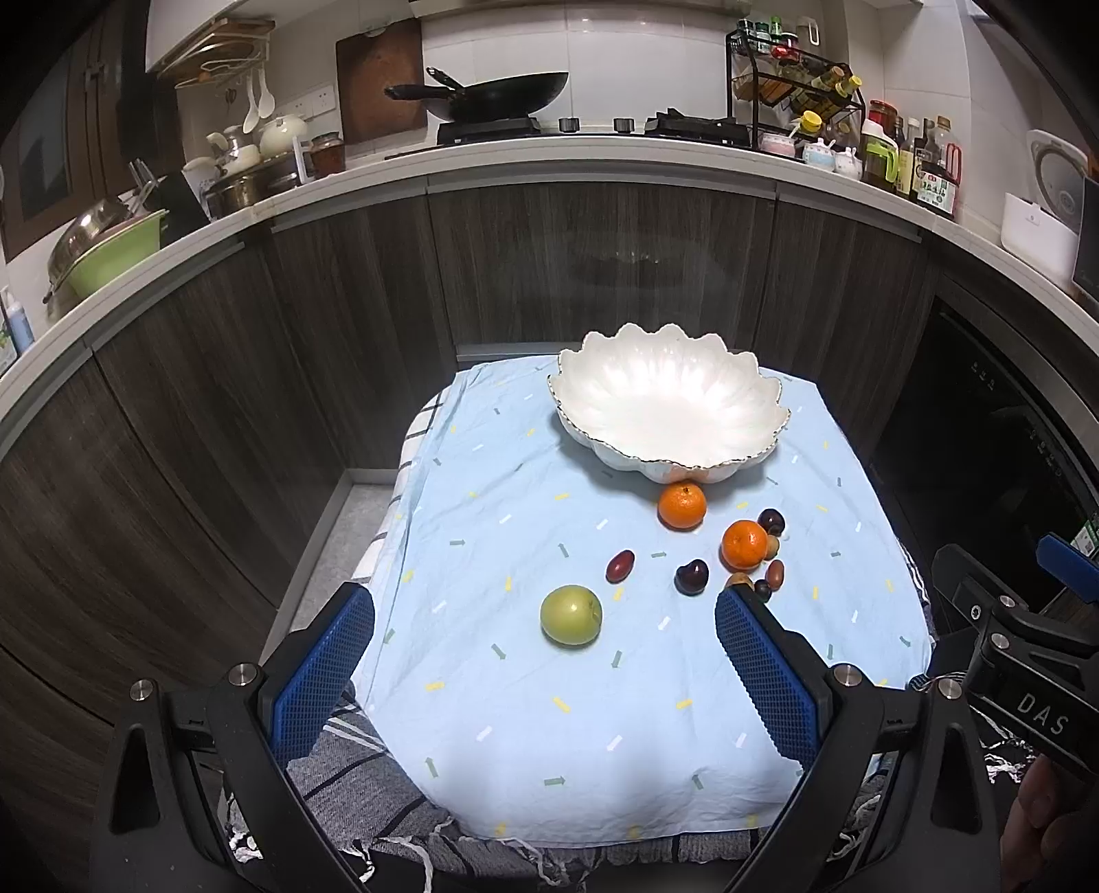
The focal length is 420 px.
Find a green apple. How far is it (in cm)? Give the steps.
Pixel: (570, 612)
Opposite edges: (540, 615), (602, 615)
Apparent size = 602 - 540 = 62 px
Actual size ≈ 4.8 cm
Distance from the camera = focal length · actual size / apparent size = 420 · 4.8 / 62 = 32.5 cm
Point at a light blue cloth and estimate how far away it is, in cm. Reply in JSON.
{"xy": [646, 720], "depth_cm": 26.9}
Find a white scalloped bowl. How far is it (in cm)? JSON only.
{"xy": [670, 407], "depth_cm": 53.9}
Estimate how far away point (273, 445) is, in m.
0.769
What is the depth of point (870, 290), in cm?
59.8
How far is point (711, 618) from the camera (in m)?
0.329
